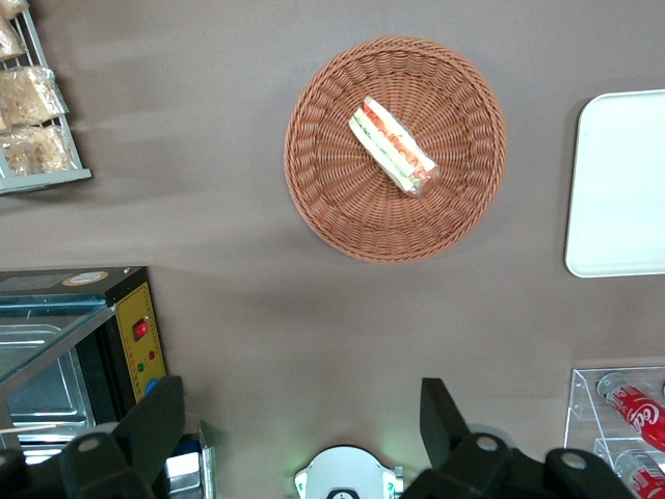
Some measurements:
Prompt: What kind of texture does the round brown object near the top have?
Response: Woven wicker

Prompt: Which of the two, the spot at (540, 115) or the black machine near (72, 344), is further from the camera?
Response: the spot at (540, 115)

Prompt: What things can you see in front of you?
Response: Basket, wrapped sandwich, white tray, red bottles in a clear holder, black and yellow machine, rack of bagged food, white device

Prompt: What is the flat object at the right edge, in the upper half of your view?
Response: A white rectangular tray

